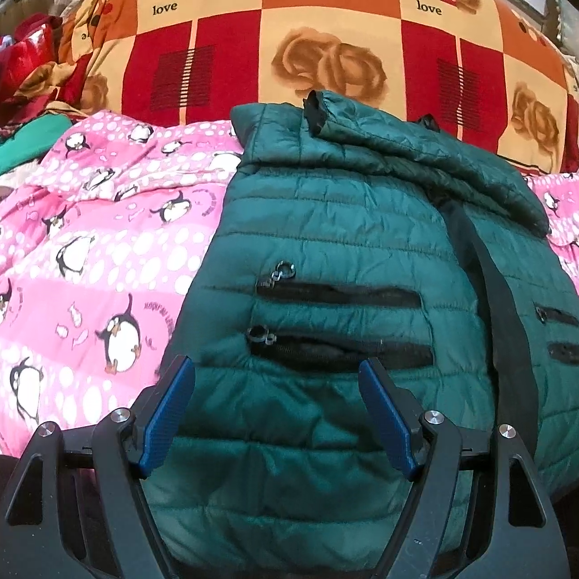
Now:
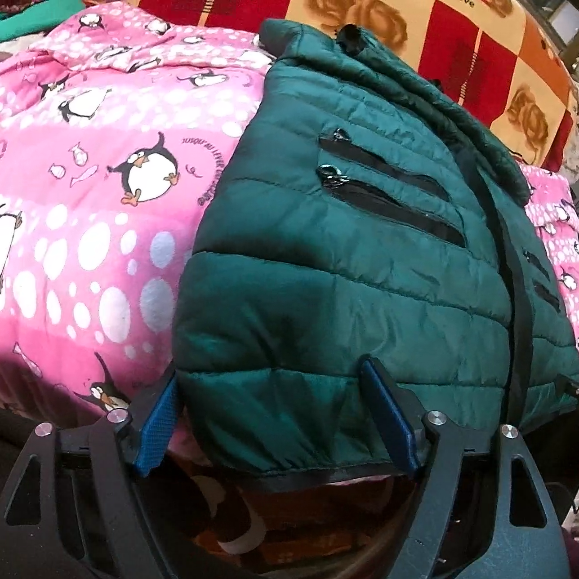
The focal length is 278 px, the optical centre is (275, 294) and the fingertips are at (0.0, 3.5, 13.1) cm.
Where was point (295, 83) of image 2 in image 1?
[244, 206]
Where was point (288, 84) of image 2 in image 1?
[237, 211]
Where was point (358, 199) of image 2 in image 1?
[286, 359]
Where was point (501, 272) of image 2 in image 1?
[489, 371]
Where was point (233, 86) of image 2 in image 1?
[193, 218]
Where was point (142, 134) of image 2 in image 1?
[117, 294]
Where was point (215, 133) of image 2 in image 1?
[169, 294]
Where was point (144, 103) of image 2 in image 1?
[118, 255]
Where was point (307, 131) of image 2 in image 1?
[243, 281]
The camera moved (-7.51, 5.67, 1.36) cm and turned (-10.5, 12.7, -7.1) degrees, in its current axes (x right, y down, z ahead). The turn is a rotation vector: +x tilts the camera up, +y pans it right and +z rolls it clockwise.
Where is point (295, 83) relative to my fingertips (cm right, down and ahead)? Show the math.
Match in image 1: (244, 206)
Lens distortion: large, but it mostly cancels out here
Corrected for the turn = (244, 206) rotated by (10.5, -12.7, 7.1) degrees = (190, 132)
Disparity in x = 190 − 295 = -105 px
Pixels from centre = 190 − 275 = -85 px
Depth = (focal length × move right − pixels from centre × move ahead) / disparity = (278 × (-7.51) − (-85) × 1.36) / (-105) = (-2087.78 − (-115.6)) / (-105) = -1972.18 / (-105) = 18.8 cm
Right of the camera ≈ 1.7 cm
Down from the camera ≈ -18.2 cm
Offset = (right, down, depth) − fingertips = (1.7, -18.2, 18.8) − (0.0, 3.5, 13.1) = (1.7, -21.7, 5.7) cm
Between the fingers? no
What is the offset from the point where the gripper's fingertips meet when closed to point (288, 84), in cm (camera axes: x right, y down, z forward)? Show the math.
Match in image 1: (237, 211)
Lens distortion: large, but it mostly cancels out here
Corrected for the turn = (237, 211) rotated by (10.5, -12.7, 7.1) degrees = (181, 136)
Disparity in x = 181 − 288 = -107 px
Pixels from centre = 181 − 275 = -94 px
Depth = (focal length × move right − pixels from centre × move ahead) / disparity = (278 × (-7.51) − (-94) × 1.36) / (-107) = (-2087.78 − (-127.84)) / (-107) = -1959.94 / (-107) = 18.3 cm
Right of the camera ≈ 1.1 cm
Down from the camera ≈ -17.6 cm
Offset = (right, down, depth) − fingertips = (1.1, -17.6, 18.3) − (0.0, 3.5, 13.1) = (1.1, -21.1, 5.2) cm
Between the fingers? no
